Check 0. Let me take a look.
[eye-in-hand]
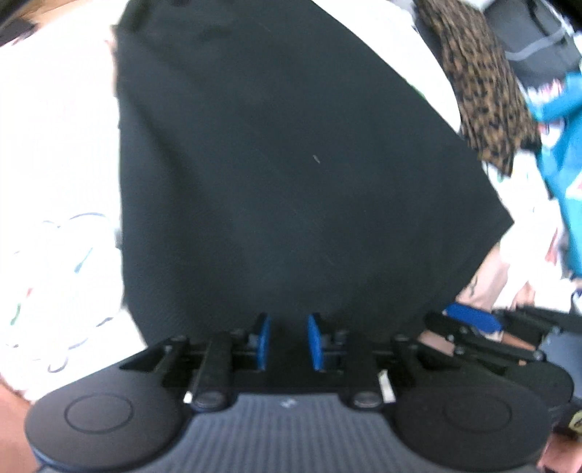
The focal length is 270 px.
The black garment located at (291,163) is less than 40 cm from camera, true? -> yes
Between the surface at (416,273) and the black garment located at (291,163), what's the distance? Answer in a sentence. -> The actual distance between the surface at (416,273) and the black garment located at (291,163) is close to 14.5 cm.
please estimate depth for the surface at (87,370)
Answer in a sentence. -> The distance from the camera to the surface at (87,370) is 15.7 cm.
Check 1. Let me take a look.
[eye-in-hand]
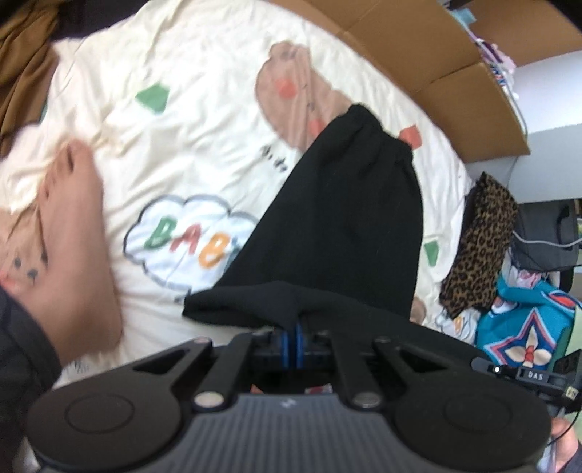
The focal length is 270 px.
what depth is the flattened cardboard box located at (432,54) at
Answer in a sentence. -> Seen from the camera, the flattened cardboard box located at (432,54) lies at a depth of 40.0 cm.
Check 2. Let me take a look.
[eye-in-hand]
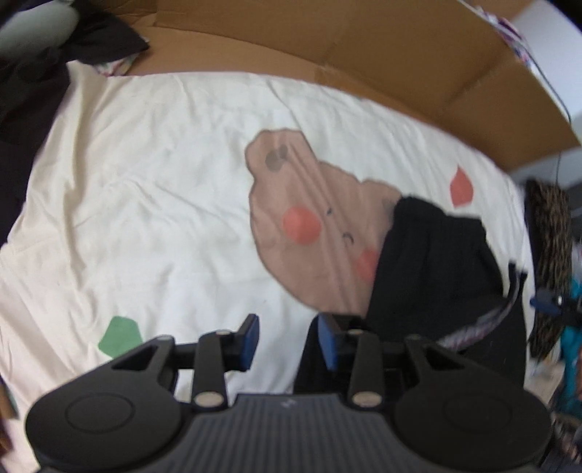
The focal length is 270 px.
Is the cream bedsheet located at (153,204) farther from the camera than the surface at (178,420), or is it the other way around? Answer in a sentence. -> In terms of distance to the camera, between the cream bedsheet located at (153,204) and the surface at (178,420) the larger belongs to the cream bedsheet located at (153,204).
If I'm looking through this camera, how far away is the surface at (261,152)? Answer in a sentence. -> The estimated depth of the surface at (261,152) from the camera is 26.7 cm.
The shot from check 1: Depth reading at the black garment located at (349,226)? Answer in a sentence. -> Measured from the camera, the black garment located at (349,226) is 37.4 cm away.
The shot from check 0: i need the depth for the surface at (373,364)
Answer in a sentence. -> The range from the camera to the surface at (373,364) is 7.4 cm.
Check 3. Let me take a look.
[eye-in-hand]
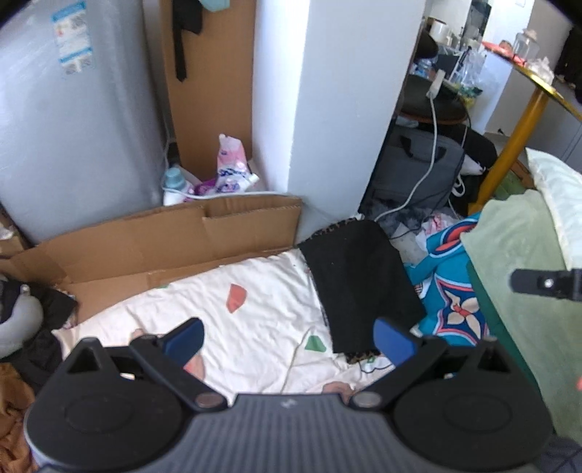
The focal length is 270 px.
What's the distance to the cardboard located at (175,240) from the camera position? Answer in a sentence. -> The cardboard located at (175,240) appears at a camera distance of 66.7 cm.
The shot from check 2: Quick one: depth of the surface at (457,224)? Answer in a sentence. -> The depth at the surface at (457,224) is 26.5 cm.
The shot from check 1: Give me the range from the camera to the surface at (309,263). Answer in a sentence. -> The z-distance from the camera to the surface at (309,263) is 33.2 cm.
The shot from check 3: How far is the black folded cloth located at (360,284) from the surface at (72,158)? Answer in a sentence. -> The Euclidean distance from the black folded cloth located at (360,284) to the surface at (72,158) measures 74.1 cm.
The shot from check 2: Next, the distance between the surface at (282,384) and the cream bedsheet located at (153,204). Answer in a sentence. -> The straight-line distance between the surface at (282,384) and the cream bedsheet located at (153,204) is 20.6 cm.
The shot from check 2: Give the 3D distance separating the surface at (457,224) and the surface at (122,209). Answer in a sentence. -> The segment joining the surface at (457,224) and the surface at (122,209) has a length of 35.3 cm.
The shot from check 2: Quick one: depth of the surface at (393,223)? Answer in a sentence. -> The camera is separated from the surface at (393,223) by 27.3 cm.
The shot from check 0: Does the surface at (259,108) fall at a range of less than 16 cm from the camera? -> no
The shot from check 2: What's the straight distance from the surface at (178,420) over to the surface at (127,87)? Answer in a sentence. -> The straight-line distance between the surface at (178,420) and the surface at (127,87) is 32.8 cm.
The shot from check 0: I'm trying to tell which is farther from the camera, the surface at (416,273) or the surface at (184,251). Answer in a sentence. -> Of the two, the surface at (416,273) and the surface at (184,251), the farther is the surface at (416,273).
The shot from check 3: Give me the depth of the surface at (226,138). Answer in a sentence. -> The camera sees the surface at (226,138) at a depth of 77.0 cm.
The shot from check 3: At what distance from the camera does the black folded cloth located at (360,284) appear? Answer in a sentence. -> The black folded cloth located at (360,284) sits 65.0 cm from the camera.
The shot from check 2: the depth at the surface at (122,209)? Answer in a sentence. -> The estimated depth of the surface at (122,209) from the camera is 22.0 cm.
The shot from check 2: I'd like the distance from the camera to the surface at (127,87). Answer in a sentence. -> The estimated depth of the surface at (127,87) from the camera is 22.8 cm.
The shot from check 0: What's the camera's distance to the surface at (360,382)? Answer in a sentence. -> The depth at the surface at (360,382) is 6.4 cm.
